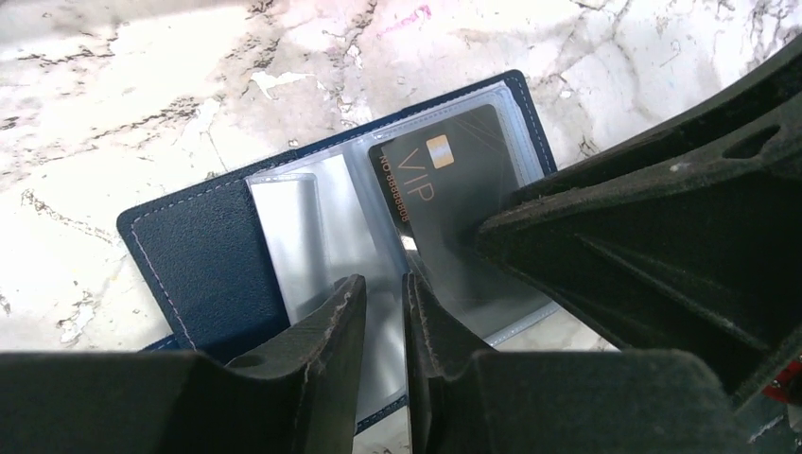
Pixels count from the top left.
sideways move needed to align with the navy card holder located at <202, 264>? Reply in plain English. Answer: 5.9 cm to the left to line up with the navy card holder located at <202, 264>.
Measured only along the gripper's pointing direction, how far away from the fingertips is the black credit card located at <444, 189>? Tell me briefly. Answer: 3.5 cm forward.
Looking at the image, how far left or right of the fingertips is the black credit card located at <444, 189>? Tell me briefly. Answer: Best guess: 2.3 cm to the right.
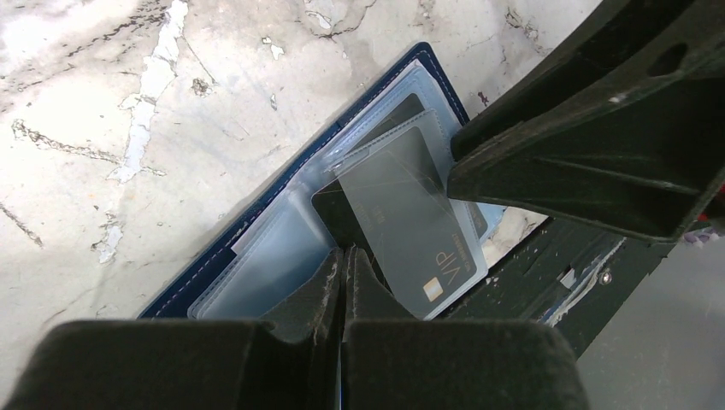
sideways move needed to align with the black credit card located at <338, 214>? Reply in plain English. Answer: 0.4 cm to the left to line up with the black credit card located at <338, 214>.
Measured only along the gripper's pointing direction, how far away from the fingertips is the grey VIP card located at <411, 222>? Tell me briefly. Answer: 2.0 cm forward.
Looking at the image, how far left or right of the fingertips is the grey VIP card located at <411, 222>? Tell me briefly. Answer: Best guess: 2.8 cm to the right.
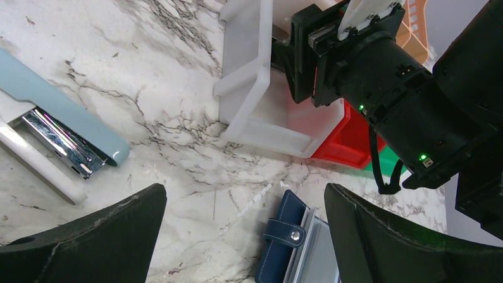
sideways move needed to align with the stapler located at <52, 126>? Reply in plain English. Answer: 12.4 cm to the left to line up with the stapler located at <52, 126>.
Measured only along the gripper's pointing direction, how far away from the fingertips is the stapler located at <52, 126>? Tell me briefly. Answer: 4.4 cm forward.
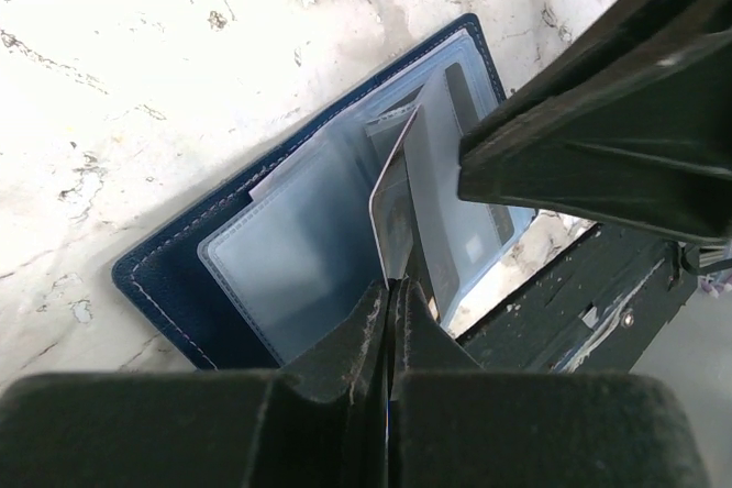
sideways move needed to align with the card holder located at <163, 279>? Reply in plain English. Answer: 6.2 cm to the left to line up with the card holder located at <163, 279>.
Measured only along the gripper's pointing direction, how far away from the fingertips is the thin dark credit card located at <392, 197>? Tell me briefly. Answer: 2.6 cm forward.
